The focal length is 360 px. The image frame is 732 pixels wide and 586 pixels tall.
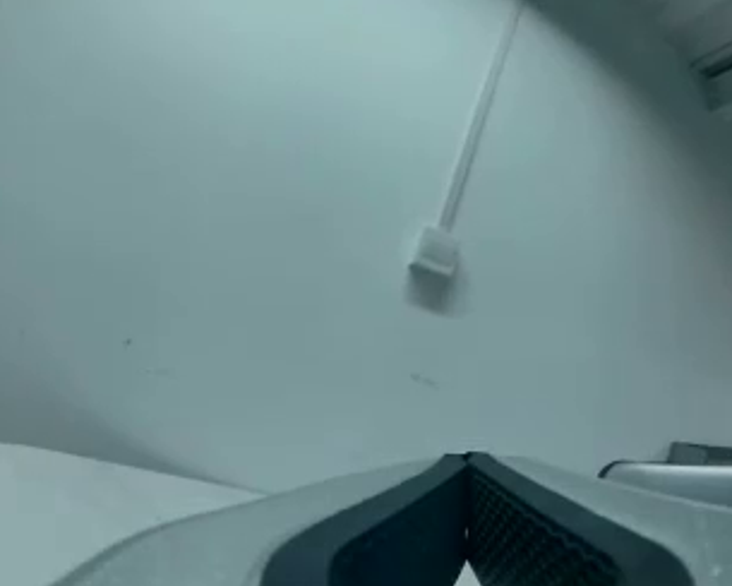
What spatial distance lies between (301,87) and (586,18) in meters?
1.00

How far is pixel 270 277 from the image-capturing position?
2.388 feet

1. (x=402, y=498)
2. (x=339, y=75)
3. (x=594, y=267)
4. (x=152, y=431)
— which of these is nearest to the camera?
(x=402, y=498)

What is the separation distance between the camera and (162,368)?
69.4 cm

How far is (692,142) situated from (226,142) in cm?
156.2

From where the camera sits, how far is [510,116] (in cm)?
81.8

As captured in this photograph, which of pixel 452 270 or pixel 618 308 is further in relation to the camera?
pixel 618 308

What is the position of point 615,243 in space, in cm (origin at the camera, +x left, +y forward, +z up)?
(-70.7, 86.6, 14.3)

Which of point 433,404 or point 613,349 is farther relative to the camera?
point 613,349

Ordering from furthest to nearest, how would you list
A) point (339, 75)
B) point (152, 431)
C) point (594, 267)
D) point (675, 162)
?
point (675, 162) > point (594, 267) > point (339, 75) > point (152, 431)

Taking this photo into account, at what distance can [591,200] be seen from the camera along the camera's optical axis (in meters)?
0.85

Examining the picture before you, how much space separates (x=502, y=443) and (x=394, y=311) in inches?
16.46

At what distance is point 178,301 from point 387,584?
0.73 meters

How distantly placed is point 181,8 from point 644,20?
5.228 ft

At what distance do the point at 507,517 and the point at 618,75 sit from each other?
1.38 m

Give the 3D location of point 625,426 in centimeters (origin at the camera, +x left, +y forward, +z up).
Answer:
(-74.7, 86.2, -41.9)

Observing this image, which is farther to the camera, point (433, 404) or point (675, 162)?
point (675, 162)

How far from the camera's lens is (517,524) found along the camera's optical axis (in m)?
0.07

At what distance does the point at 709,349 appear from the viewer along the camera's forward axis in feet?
3.09

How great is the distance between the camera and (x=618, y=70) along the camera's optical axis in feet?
2.94

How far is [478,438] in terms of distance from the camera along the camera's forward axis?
78.4 centimetres

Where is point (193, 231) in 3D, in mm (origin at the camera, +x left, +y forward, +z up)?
(338, 707, 114)

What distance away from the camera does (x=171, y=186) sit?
2.301 feet
